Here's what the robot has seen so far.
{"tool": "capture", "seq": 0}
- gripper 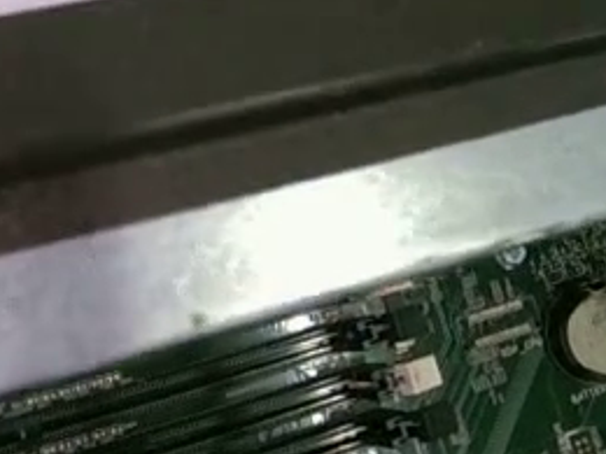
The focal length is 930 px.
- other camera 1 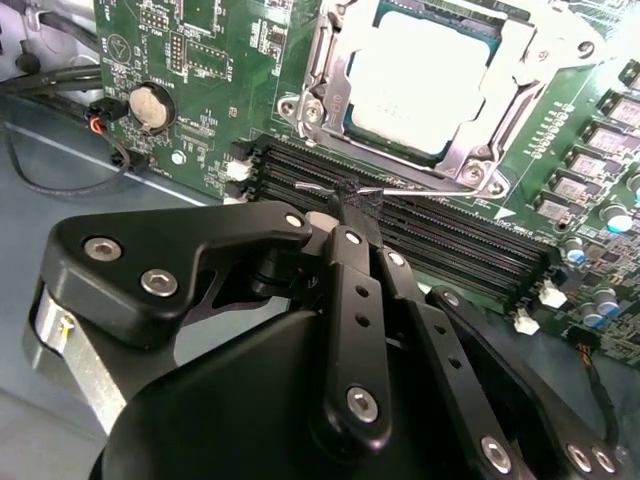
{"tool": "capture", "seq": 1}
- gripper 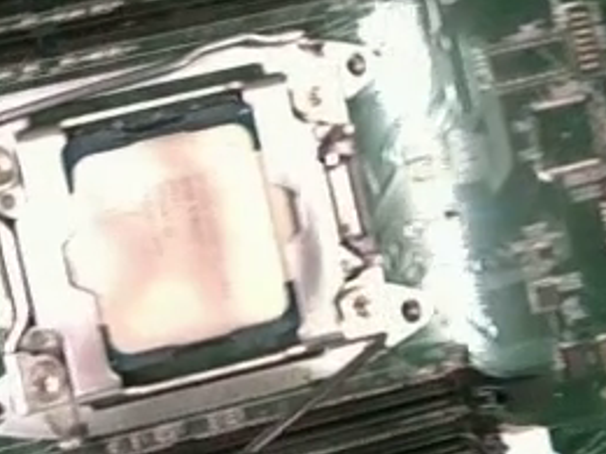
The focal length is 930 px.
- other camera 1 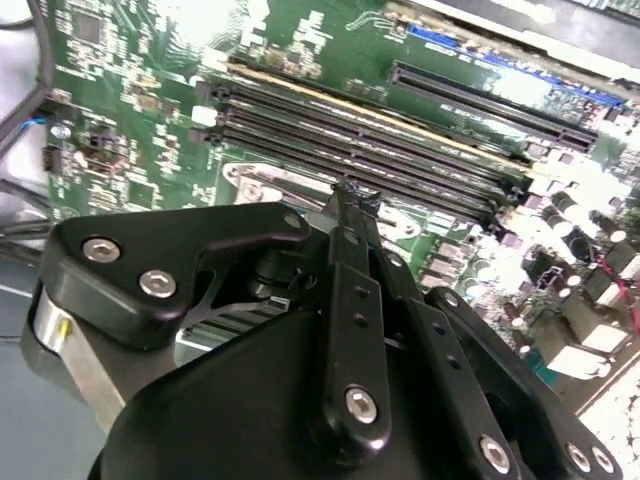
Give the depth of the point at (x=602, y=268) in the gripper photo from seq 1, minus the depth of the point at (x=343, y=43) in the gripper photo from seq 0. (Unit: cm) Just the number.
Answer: 17.5
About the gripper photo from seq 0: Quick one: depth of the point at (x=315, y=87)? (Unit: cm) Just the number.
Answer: 5.0
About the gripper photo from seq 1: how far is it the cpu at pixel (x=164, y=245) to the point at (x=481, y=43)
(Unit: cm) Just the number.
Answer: 8.6
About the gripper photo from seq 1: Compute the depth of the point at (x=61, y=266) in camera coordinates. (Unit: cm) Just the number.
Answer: 18.9
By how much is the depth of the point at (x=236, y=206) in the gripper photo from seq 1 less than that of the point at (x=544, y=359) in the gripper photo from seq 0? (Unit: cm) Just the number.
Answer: 3.2
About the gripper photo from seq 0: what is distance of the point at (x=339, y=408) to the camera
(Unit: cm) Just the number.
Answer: 20.5
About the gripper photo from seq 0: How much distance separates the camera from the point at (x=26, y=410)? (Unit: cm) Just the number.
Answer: 18.3
